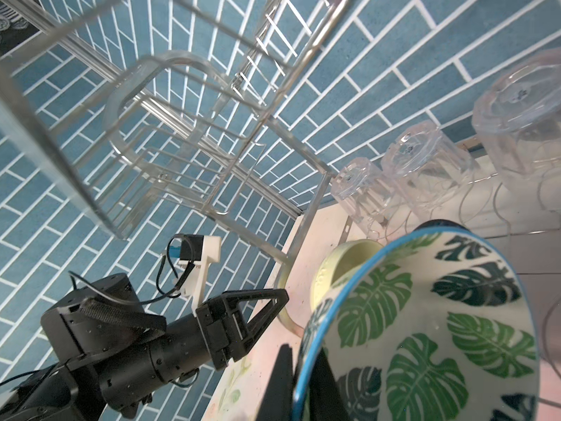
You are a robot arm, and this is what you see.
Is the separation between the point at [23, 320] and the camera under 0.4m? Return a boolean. false
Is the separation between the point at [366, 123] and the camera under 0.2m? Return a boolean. false
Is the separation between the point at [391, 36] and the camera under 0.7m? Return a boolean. true
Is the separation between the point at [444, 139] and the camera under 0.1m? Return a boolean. false
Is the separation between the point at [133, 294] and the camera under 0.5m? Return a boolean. true
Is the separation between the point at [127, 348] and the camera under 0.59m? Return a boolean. true
